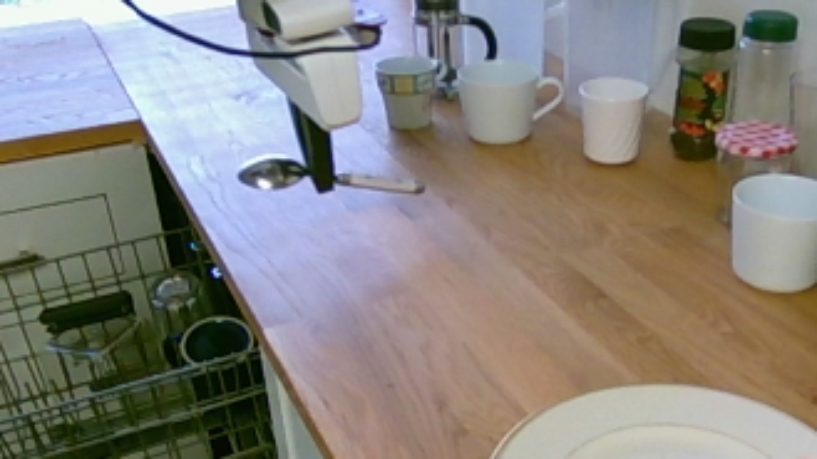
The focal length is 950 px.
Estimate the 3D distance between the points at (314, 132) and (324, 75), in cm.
11.0
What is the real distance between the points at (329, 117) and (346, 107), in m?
0.017
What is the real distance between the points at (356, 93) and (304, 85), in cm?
5.2
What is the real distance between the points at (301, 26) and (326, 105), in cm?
6.6
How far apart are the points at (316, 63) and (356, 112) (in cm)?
5.4
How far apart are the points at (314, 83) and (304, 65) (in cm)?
1.6
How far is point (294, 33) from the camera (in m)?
0.774
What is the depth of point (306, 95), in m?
0.832
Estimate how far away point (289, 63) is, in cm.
84.8
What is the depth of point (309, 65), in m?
0.786
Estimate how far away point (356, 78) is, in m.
0.807
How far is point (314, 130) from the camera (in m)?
0.894
